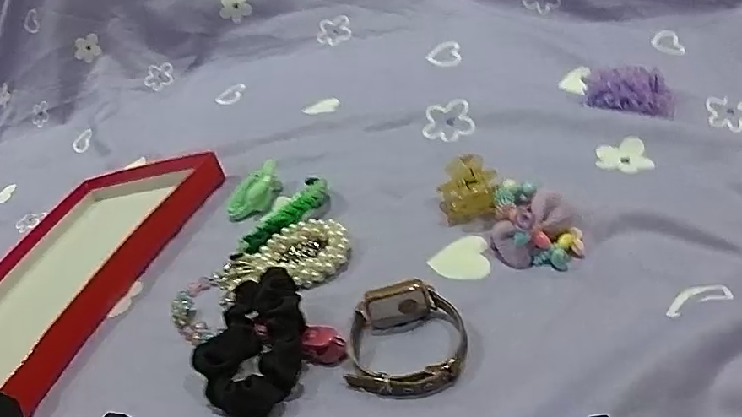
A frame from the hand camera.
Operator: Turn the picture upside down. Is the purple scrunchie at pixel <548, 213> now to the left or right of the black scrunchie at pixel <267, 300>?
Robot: Left.
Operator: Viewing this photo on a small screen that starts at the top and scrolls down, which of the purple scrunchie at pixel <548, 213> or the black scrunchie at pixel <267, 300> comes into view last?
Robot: The black scrunchie.
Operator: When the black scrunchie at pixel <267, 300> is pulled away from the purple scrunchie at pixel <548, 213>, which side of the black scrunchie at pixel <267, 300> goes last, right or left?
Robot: Right.
